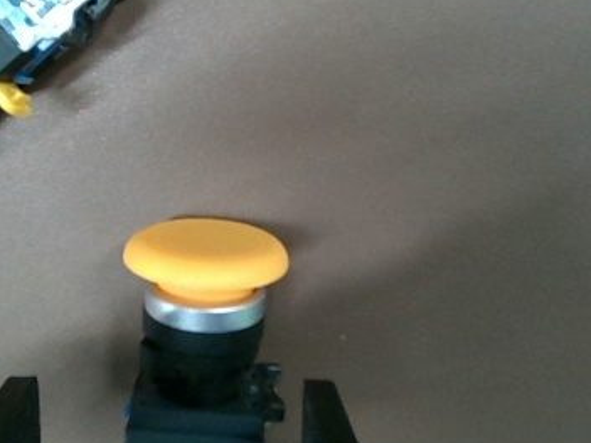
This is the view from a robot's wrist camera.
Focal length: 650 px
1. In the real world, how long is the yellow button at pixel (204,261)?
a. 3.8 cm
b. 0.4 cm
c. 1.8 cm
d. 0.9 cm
a
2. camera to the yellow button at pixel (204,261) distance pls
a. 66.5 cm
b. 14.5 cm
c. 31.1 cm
b
